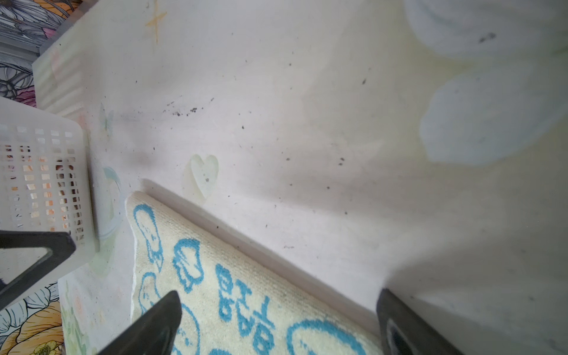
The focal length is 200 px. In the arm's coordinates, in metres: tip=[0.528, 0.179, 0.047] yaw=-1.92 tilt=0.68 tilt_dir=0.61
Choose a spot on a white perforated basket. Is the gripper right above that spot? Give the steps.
White perforated basket: at (44, 178)
Spot straight below the gripper: (303, 273)
Error right in the picture ≈ -0.331 m
Error up in the picture ≈ 0.050 m
Picture right, in the arm's axes = (cos(yaw), sin(yaw)) = (cos(-1.92), sin(-1.92)) = (-0.342, -0.940)
Picture up, in the arm's axes = (-sin(yaw), cos(yaw)) = (0.940, -0.342)
Move = error right · picture right + error up · picture up = -0.331 · (-0.342, -0.940) + 0.050 · (0.940, -0.342) = (0.160, 0.294) m
Goal = tip + move = (0.528, 0.179) + (0.160, 0.294) = (0.688, 0.473) m
Length of the move = √(0.160² + 0.294²) = 0.335 m
Lined up (within 0.02 m)? 0.335 ≥ 0.02, so no
